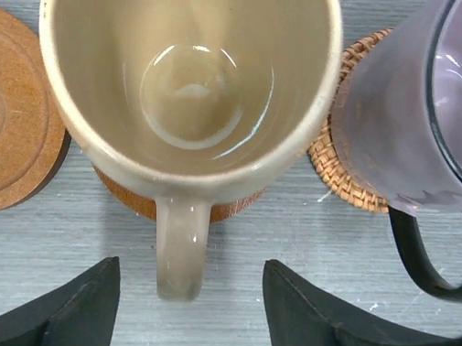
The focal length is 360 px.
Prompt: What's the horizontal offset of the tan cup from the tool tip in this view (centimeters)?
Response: Right: 0.1 centimeters

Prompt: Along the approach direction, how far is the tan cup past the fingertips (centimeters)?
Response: 7.8 centimeters

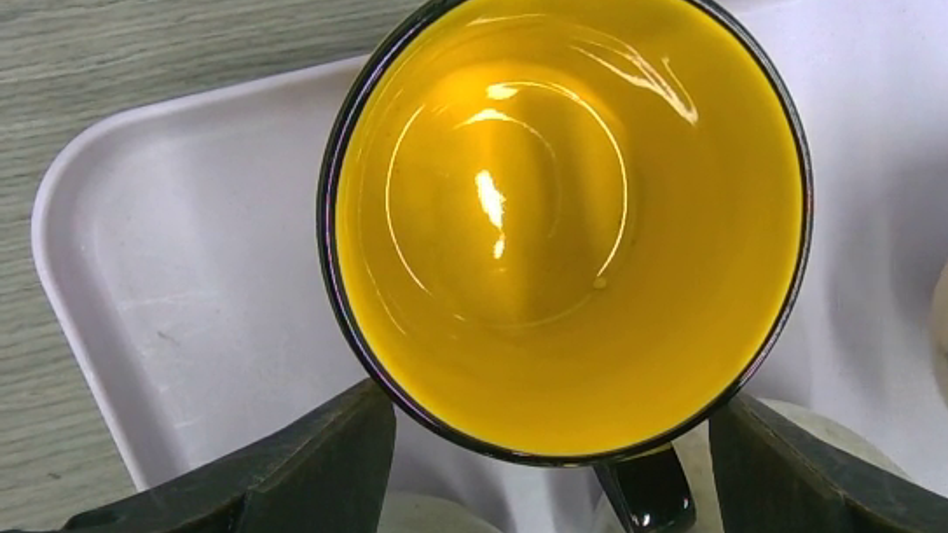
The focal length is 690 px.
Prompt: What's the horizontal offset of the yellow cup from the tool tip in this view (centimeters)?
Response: Right: 0.3 centimeters

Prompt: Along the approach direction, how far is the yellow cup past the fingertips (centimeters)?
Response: 5.6 centimeters

